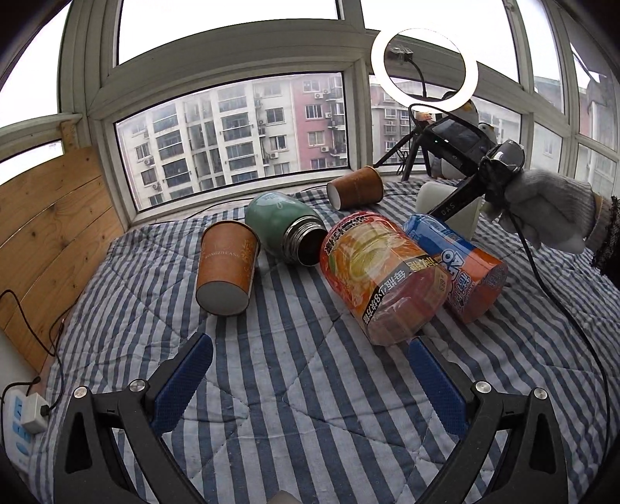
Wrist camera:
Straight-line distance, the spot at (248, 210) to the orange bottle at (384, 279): 228 mm.
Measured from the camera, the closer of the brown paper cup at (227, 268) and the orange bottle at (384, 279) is the orange bottle.
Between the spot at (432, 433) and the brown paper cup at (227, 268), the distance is 217 mm.
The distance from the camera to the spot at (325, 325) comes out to 212 mm.
